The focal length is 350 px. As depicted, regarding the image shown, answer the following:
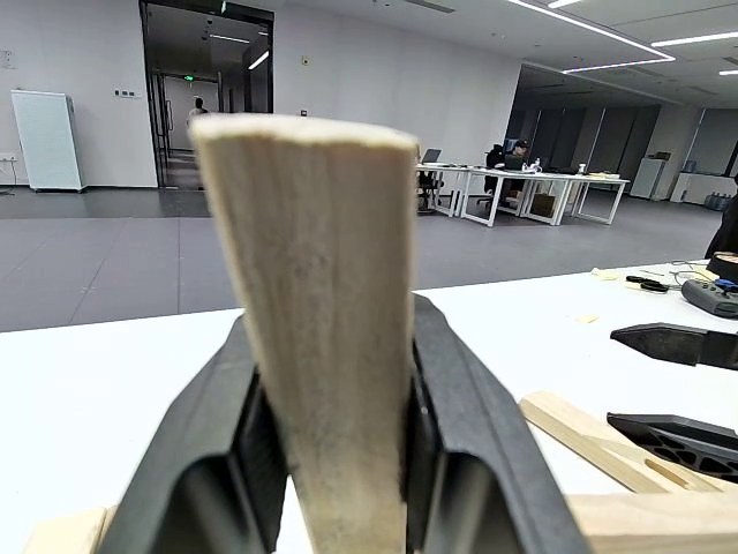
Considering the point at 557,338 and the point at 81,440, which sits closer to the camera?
the point at 81,440

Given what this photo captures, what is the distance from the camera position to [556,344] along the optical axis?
44.7 centimetres

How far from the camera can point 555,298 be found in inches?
23.43

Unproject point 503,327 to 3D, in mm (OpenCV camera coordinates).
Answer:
(189, 52, 473)

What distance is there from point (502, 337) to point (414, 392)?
42.7 centimetres

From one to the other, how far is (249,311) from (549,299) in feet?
2.051

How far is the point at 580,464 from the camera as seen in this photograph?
27.3cm

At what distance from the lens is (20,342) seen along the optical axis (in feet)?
1.087

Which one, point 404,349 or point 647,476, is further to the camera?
point 647,476

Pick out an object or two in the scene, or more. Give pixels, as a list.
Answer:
- lit doorway (203, 98)

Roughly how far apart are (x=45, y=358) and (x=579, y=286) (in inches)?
30.75

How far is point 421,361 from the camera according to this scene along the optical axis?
62 millimetres

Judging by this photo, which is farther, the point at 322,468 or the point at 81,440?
the point at 81,440

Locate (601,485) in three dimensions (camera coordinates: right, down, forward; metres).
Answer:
(0.174, 0.144, 0.255)

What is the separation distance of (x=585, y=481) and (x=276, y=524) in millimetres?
278

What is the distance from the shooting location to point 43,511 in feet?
0.648

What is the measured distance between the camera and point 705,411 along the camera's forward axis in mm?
346

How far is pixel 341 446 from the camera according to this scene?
6.4cm
